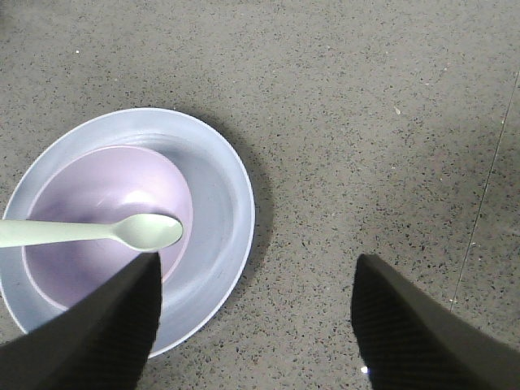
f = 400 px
The range from the camera to the mint-green spoon is 338 millimeters.
With respect to the gripper tips, the lateral displacement of the mint-green spoon is 96 millimeters to the left.
The distance separating the bowl at (112, 183) from the fingertips is 272 millimeters.
